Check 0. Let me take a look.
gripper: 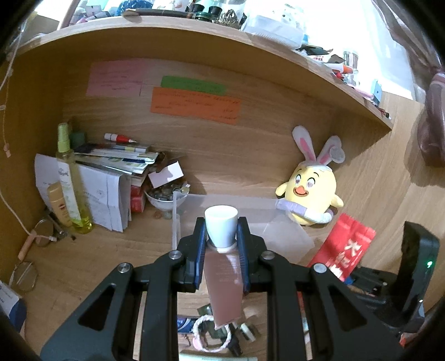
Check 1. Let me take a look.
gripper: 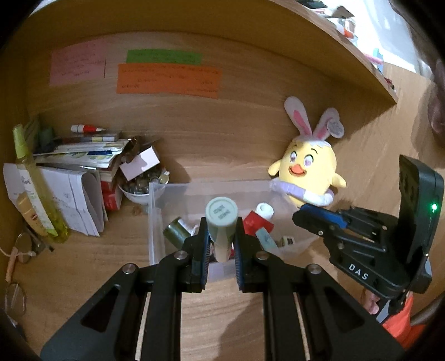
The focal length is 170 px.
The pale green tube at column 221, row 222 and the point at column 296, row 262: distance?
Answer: 0.274 m.
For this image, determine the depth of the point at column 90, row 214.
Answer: 0.203 m.
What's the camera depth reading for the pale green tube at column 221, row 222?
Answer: 0.088 m.
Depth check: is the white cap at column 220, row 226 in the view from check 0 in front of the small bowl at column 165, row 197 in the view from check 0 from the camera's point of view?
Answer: Yes.
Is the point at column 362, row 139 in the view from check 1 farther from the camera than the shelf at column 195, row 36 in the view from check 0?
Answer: Yes.
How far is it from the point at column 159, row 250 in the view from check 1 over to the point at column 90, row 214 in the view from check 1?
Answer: 0.126 m.
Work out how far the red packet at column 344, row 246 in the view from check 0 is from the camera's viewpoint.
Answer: 0.148 m.
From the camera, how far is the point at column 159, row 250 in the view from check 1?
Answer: 0.222 m.
